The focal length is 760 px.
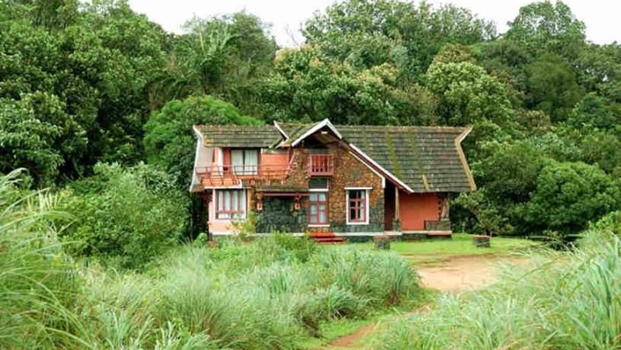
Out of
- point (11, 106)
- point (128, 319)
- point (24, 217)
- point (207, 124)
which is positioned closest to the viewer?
point (24, 217)

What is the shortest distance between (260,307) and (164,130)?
25339 mm

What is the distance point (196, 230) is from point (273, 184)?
727cm

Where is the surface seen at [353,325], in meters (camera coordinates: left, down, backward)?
(-0.67, 2.31, -11.67)

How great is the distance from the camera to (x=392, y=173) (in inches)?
1191

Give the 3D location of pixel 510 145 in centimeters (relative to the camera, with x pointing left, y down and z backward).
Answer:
(-933, -138, -3525)

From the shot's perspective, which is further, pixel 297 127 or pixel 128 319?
pixel 297 127

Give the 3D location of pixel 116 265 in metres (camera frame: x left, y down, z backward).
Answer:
(3.89, 1.82, -15.22)

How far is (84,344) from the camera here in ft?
20.1

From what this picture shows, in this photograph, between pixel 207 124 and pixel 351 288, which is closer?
pixel 351 288

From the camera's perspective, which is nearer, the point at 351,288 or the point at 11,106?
the point at 351,288

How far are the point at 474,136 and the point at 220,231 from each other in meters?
15.2

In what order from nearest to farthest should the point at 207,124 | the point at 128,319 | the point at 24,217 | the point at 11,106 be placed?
the point at 24,217 → the point at 128,319 → the point at 11,106 → the point at 207,124

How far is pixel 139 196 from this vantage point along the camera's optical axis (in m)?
17.3

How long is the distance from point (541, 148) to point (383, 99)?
8.60 meters

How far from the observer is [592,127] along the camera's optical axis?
4456cm

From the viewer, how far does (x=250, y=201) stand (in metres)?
29.2

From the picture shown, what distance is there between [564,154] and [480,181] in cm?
488

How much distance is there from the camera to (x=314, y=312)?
11.7 metres

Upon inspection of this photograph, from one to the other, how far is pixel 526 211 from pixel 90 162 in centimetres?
1958

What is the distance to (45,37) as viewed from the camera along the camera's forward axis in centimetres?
3136

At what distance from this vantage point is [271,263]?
14219mm

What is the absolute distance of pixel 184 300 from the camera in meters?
8.75
